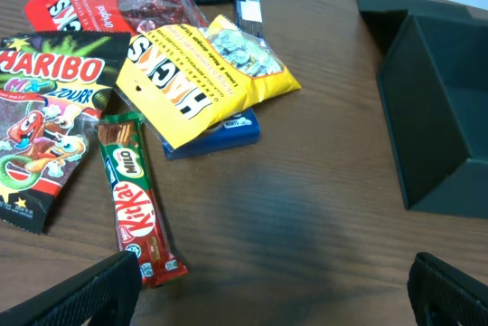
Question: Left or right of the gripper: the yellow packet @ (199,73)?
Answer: For the yellow packet @ (199,73), it's left.

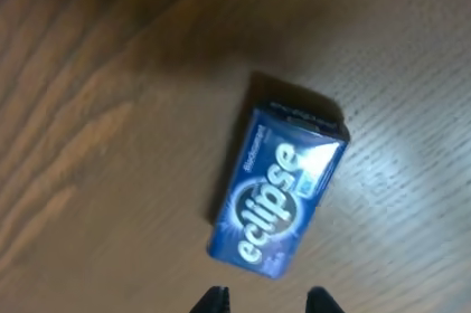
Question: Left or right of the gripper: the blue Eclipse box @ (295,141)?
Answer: For the blue Eclipse box @ (295,141), it's right.

